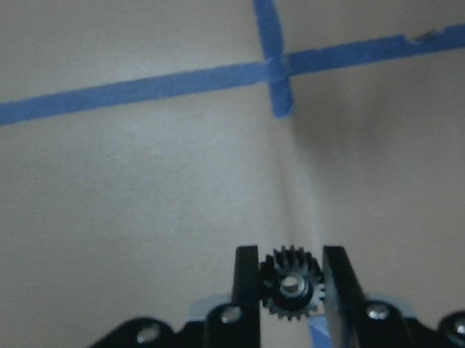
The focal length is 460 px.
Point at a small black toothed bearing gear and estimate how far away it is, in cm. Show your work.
Pixel: (292, 287)
Opposite edges: (288, 249), (296, 317)
Apparent size = sqrt((296 - 288)**2 + (317 - 249)**2) = 68 px
Actual size ~ 2.1 cm
Depth = focal length * actual size / apparent size = 460 * 2.1 / 68 = 14.2 cm
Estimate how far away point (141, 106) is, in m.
0.21
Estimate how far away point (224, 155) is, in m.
0.21
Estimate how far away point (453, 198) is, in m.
0.21
